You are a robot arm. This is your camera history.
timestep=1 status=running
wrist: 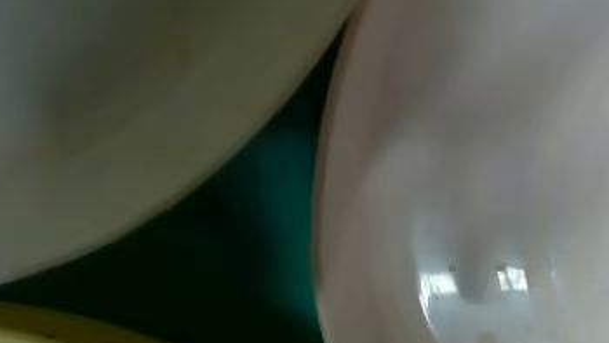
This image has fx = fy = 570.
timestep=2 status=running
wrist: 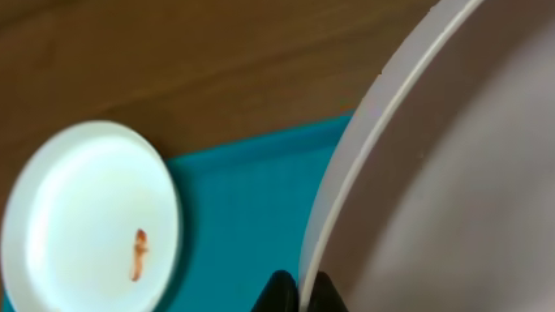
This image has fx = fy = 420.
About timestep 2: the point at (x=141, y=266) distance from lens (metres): 0.359
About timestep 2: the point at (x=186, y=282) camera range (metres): 0.345
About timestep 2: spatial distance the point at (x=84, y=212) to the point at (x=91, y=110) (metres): 0.111
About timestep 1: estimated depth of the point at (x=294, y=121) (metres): 0.096
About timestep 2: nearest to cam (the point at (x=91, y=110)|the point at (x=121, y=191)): point at (x=121, y=191)
